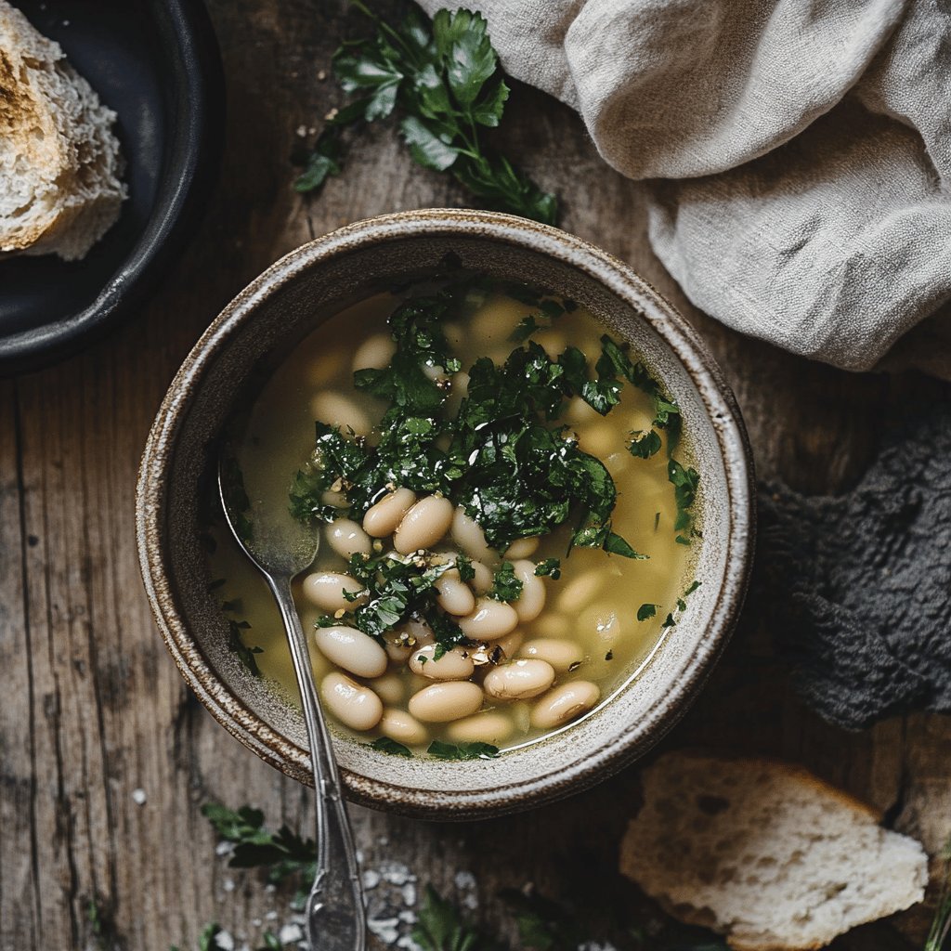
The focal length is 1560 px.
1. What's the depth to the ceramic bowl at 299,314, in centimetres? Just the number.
37.8
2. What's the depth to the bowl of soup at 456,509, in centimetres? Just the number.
38.6
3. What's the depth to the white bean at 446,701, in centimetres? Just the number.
38.1
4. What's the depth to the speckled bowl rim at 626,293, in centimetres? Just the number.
34.8
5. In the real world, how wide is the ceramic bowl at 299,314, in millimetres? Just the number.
142
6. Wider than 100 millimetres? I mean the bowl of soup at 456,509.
yes
